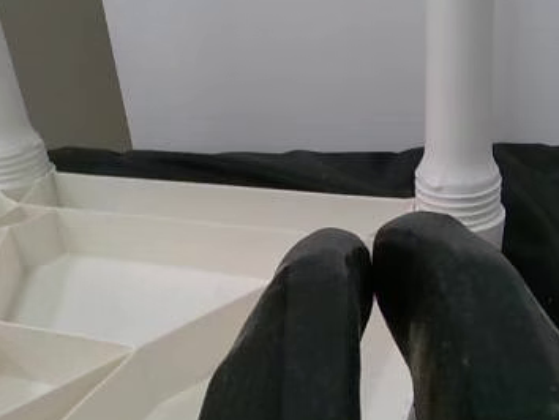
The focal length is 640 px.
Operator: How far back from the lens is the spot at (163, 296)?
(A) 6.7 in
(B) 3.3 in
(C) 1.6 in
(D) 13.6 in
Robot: D
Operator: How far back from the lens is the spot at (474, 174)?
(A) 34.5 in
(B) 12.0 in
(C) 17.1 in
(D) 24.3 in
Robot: B
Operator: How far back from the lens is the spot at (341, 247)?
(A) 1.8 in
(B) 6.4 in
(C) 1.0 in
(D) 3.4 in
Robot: D
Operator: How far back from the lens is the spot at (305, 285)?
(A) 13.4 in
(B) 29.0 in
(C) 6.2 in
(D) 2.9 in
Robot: D
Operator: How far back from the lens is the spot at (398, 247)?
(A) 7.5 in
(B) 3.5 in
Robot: B
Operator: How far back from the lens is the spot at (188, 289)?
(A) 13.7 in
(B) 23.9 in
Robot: A
